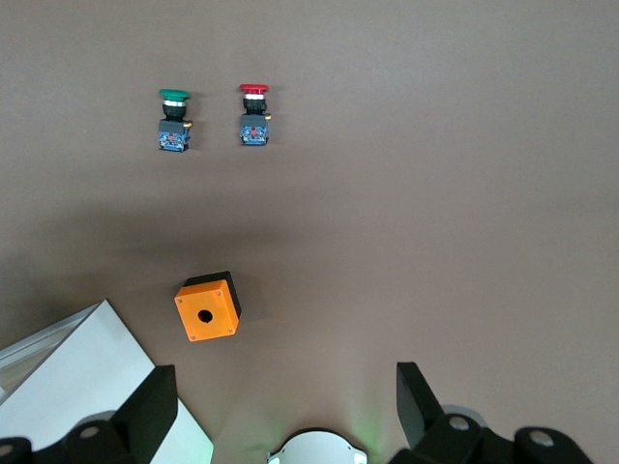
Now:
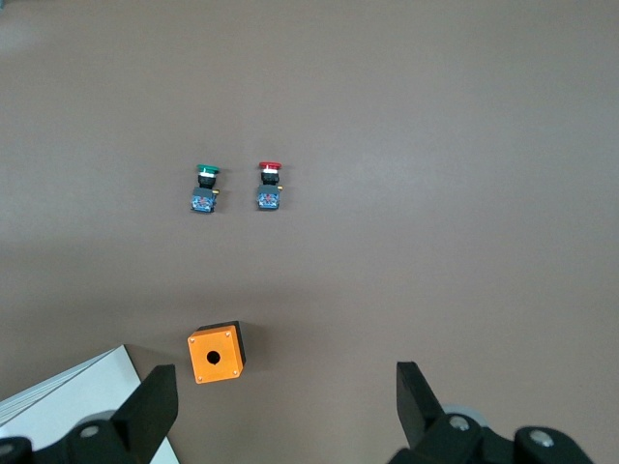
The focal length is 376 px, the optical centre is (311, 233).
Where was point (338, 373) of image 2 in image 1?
[339, 319]
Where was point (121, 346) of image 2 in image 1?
[104, 301]
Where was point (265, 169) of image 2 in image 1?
[248, 94]
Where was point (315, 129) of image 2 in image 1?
[311, 34]
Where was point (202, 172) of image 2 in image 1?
[167, 101]
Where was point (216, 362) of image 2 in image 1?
[208, 320]
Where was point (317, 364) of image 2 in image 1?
[318, 312]
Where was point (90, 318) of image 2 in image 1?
[62, 273]
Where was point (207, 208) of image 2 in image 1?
[179, 146]
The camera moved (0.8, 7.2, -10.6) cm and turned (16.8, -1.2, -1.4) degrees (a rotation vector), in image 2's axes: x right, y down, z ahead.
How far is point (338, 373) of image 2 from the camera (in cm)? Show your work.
In image 1: (339, 319)
Lens distortion: small
With the camera's turn undone = (339, 319) rotated by (-16.8, 1.2, 1.4) degrees = (347, 449)
Shift in y = 449 − 373 = 76 px
Pixels from centre = 449 − 233 = 216 px
Depth = (focal length × move down − pixels from centre × move ahead) ÷ shift = (376 × 7.2 − 216 × (-10.6)) ÷ 76 = (2707.2 − (-2289.6)) ÷ 76 = 4996.8 ÷ 76 = 65.7 cm
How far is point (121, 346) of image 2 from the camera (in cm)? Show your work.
In image 1: (104, 301)
Lens distortion: small
With the camera's turn undone = (104, 301) rotated by (-16.8, 1.2, 1.4) degrees = (91, 418)
Shift in y = 418 − 346 = 72 px
Pixels from centre = 418 − 233 = 185 px
Depth = (focal length × move down − pixels from centre × move ahead) ÷ shift = (376 × 7.2 − 185 × (-10.6)) ÷ 72 = (2707.2 − (-1961)) ÷ 72 = 4668.2 ÷ 72 = 64.8 cm
